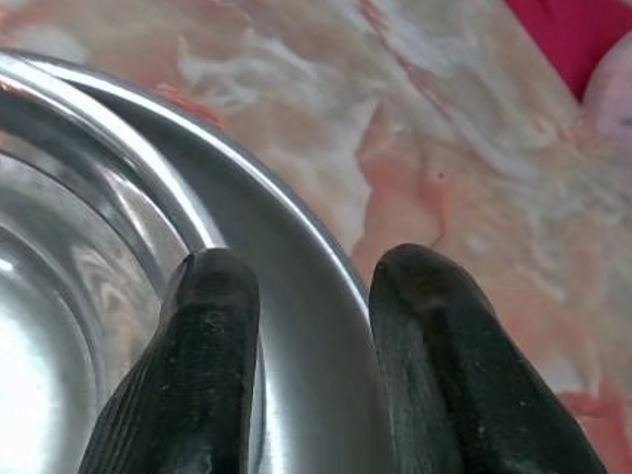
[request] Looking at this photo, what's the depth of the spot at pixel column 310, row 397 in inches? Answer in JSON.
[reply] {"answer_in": 6.4}
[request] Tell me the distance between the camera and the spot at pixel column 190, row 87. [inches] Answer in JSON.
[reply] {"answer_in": 9.8}
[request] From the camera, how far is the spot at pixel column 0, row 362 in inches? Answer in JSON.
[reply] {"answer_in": 5.4}
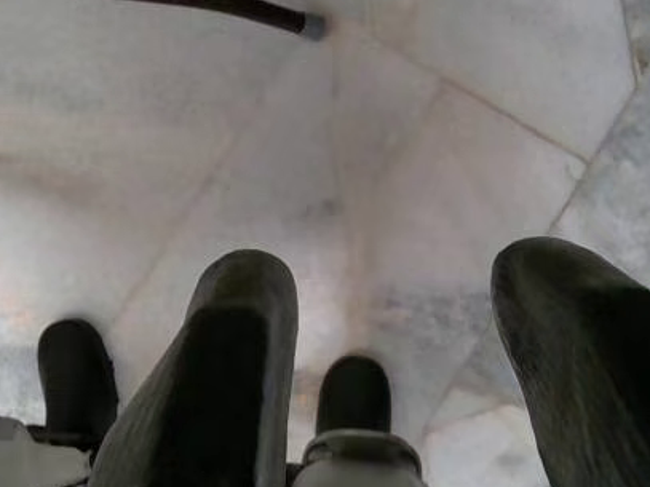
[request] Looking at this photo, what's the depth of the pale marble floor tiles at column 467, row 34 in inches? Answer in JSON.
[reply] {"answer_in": 25.6}
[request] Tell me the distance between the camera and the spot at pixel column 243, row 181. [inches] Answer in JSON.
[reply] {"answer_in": 25.6}
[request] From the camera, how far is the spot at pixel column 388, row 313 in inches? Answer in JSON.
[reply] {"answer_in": 25.3}
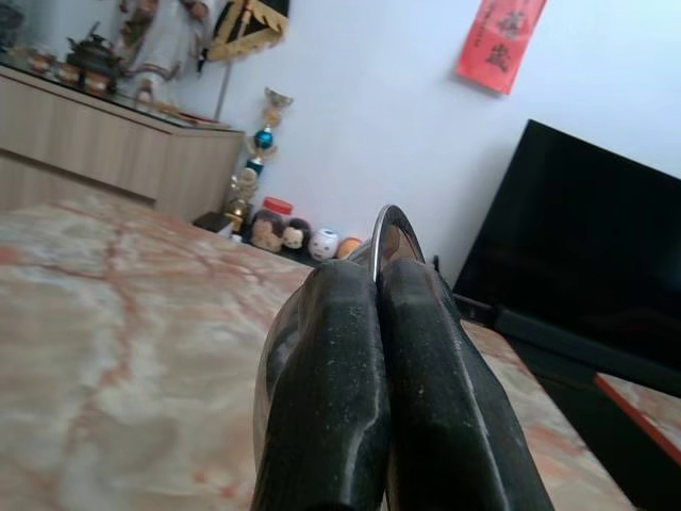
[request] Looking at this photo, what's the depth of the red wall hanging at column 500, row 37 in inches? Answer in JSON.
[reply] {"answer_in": 54.2}
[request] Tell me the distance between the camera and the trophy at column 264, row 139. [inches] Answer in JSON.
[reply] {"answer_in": 57.5}
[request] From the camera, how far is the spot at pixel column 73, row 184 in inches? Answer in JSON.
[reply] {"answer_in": 38.6}
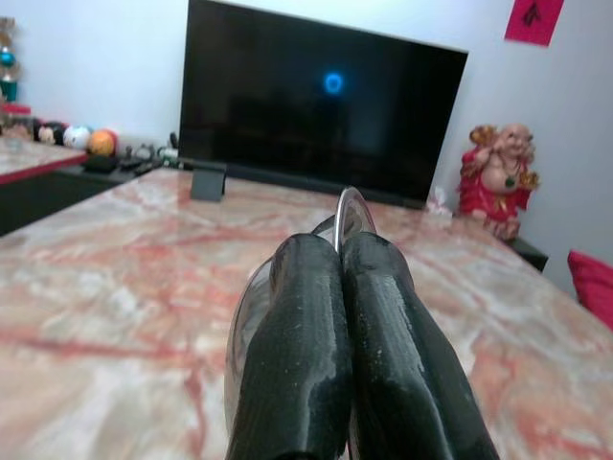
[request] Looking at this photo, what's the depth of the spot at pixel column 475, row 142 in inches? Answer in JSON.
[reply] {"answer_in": 61.1}
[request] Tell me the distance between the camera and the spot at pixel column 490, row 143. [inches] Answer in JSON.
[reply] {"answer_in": 59.7}
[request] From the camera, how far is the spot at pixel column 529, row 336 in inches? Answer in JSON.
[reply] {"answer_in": 20.1}
